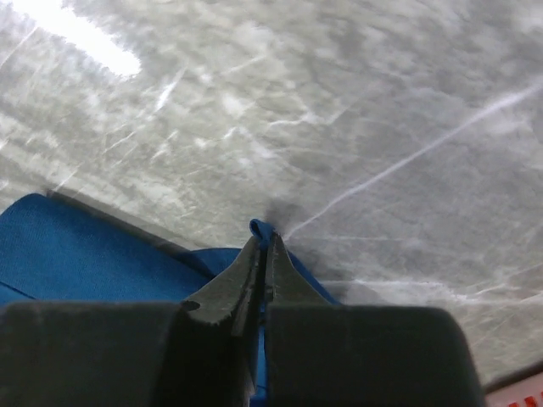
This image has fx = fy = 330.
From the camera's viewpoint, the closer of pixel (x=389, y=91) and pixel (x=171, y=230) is pixel (x=389, y=91).
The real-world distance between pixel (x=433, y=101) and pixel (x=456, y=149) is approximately 0.9 inches.
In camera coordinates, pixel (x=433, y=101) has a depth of 4.5 inches.
